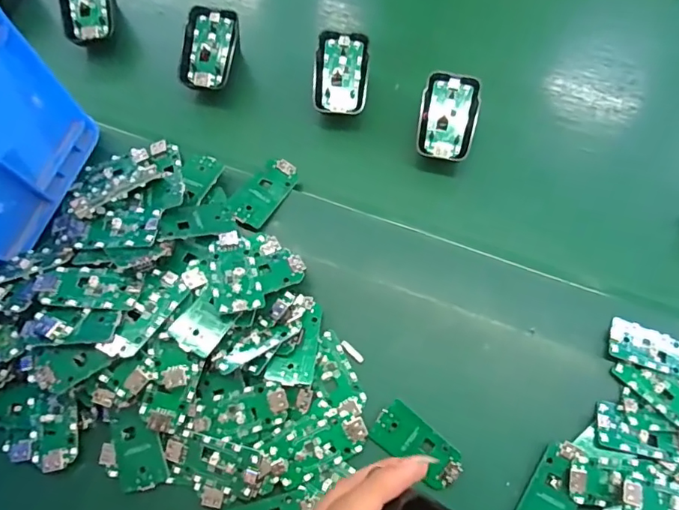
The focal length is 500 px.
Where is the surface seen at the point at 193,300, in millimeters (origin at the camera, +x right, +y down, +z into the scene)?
(-98, 32, 348)

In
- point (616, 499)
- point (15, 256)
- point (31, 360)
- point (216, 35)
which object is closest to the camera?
point (616, 499)

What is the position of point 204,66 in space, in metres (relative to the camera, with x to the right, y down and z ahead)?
(-0.113, -0.159, 0.445)

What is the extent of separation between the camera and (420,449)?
1.071 ft

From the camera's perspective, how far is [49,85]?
37.4 centimetres

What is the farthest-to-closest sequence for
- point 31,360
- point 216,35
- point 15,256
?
1. point 216,35
2. point 15,256
3. point 31,360

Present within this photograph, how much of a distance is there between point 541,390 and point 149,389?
0.264 metres

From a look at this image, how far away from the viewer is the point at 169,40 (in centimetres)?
50.4

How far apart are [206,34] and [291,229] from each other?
0.632 ft

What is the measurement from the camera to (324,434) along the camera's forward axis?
330mm

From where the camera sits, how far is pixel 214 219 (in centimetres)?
38.3

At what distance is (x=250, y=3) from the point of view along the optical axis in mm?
509

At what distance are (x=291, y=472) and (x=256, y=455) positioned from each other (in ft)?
0.083

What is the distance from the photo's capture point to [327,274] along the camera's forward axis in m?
0.380

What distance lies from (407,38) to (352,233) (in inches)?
14.98

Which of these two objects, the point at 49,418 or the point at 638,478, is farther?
the point at 49,418

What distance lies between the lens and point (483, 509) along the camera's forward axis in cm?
31.8

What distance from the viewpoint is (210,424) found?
33.6cm

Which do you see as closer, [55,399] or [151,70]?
[55,399]

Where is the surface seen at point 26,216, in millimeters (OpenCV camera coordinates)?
(-236, -28, 398)

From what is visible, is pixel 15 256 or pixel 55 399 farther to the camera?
pixel 15 256

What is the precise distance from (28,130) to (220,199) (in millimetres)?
136

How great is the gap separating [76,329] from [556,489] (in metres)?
0.324
